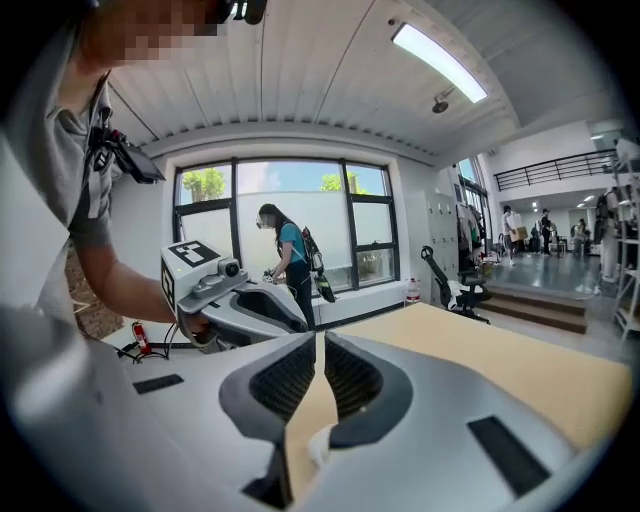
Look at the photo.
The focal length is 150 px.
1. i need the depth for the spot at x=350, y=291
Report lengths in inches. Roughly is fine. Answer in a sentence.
The camera is separated from the spot at x=350, y=291 by 92 in.
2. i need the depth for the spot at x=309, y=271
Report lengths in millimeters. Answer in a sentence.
The z-distance from the camera to the spot at x=309, y=271 is 1492 mm.
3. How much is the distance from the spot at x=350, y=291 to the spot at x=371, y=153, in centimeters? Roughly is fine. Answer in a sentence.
The spot at x=350, y=291 and the spot at x=371, y=153 sit about 223 cm from each other.
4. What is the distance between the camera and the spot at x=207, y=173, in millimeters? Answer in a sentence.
The spot at x=207, y=173 has a depth from the camera of 1736 mm.
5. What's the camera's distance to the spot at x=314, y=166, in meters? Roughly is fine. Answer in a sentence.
The spot at x=314, y=166 sits 2.17 m from the camera.
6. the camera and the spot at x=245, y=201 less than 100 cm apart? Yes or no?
No
